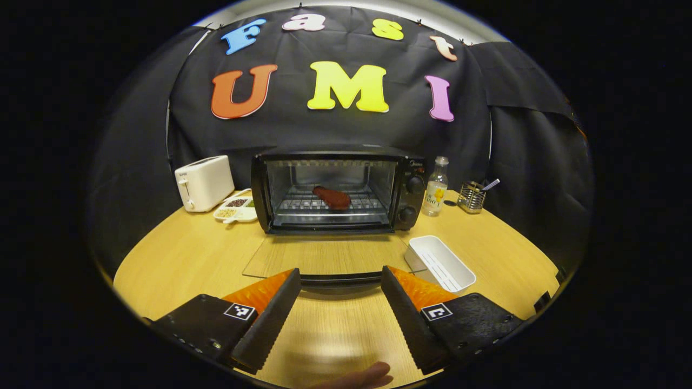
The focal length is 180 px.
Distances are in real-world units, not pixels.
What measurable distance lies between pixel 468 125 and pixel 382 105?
0.488 meters

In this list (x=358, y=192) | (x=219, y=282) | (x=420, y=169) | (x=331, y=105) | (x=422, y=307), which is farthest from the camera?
(x=331, y=105)

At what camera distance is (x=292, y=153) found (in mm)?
273

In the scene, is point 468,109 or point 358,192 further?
point 468,109

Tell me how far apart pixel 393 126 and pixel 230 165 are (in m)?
0.682

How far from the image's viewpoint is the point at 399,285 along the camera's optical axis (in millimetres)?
106

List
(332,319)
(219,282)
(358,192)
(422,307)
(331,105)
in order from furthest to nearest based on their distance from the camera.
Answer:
(331,105), (358,192), (219,282), (332,319), (422,307)

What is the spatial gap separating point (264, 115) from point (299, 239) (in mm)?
535

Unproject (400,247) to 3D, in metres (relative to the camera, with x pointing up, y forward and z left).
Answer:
(-0.113, 0.319, -0.114)

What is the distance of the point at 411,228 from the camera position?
1.256 feet

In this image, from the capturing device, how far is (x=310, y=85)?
52.6 centimetres

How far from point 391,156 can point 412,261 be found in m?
0.208

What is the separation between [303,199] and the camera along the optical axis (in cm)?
42.3

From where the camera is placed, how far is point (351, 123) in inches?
23.70

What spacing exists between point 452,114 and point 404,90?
10.80 inches

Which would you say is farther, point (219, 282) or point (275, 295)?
point (219, 282)

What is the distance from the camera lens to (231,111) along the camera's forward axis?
497 millimetres

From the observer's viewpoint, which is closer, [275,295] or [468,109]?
[275,295]

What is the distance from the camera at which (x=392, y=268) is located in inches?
5.31

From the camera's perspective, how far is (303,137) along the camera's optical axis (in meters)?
0.594

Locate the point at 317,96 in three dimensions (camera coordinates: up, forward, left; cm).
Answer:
(43.5, 54.7, 10.1)

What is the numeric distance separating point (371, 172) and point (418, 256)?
302mm

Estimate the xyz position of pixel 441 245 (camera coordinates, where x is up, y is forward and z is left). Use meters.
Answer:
(-0.095, 0.260, -0.174)
